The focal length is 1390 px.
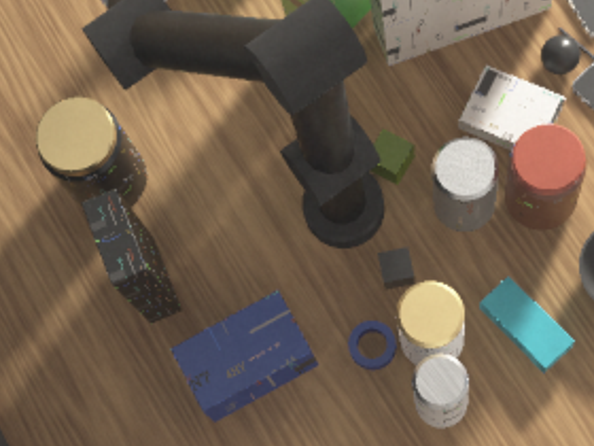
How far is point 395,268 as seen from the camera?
145.0 centimetres

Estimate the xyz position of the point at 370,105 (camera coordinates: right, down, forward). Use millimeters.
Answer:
(81, -130, 1539)

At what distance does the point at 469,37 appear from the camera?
5.074ft

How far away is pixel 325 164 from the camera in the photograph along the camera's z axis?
50.26 inches

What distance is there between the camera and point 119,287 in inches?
52.84

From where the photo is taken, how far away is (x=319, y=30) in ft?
3.478

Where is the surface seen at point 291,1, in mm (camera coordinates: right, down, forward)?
(-6, -233, 1467)

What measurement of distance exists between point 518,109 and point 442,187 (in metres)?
0.171

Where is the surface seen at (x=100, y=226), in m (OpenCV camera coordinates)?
(-0.189, 0.003, 1.339)

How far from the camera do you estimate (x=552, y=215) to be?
4.667ft

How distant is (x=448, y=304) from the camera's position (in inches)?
52.85

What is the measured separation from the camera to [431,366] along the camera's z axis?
131.6 centimetres

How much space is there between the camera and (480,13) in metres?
1.497
